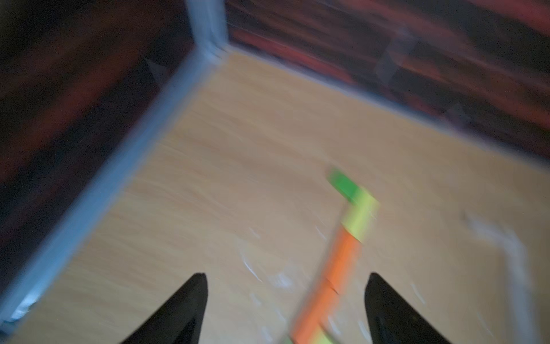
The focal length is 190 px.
[request] The distance from the gripper fingertips to the coloured blocks at (339,267) is what?
A) 27 cm
B) 18 cm
[reply] A
